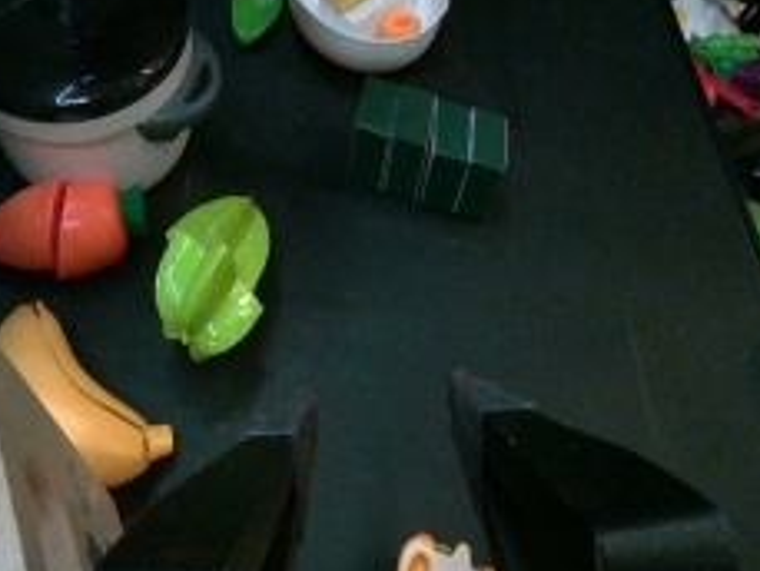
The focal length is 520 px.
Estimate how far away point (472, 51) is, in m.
0.386
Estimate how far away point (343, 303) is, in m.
0.290
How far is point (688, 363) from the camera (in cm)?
30.6
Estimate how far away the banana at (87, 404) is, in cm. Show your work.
True size ≈ 8.3 cm
Edges: (4, 321), (147, 464)
Size in pixels = sqrt((147 - 4)^2 + (464 - 321)^2) = 202 px
Distance = focal length * true size / size in pixels = 520 * 8.3 / 202 = 21.4 cm
